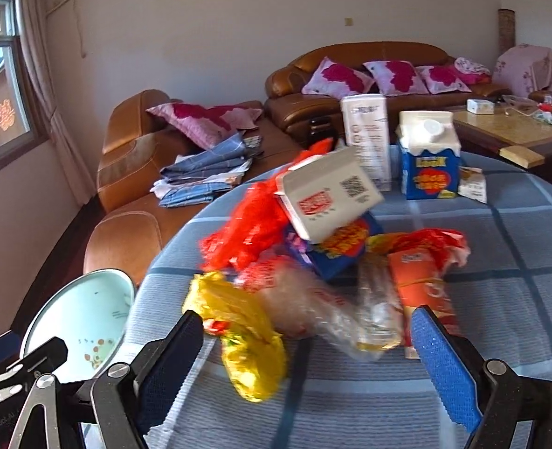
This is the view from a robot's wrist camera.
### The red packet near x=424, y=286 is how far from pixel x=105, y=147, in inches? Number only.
62.4

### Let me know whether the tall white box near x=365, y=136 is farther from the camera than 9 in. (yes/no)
Yes

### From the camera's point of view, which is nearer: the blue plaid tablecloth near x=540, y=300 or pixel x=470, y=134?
blue plaid tablecloth near x=540, y=300

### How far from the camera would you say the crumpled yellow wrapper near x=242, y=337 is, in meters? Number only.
0.185

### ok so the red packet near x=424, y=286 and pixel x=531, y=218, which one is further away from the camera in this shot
pixel x=531, y=218

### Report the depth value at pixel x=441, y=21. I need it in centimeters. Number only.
229.4

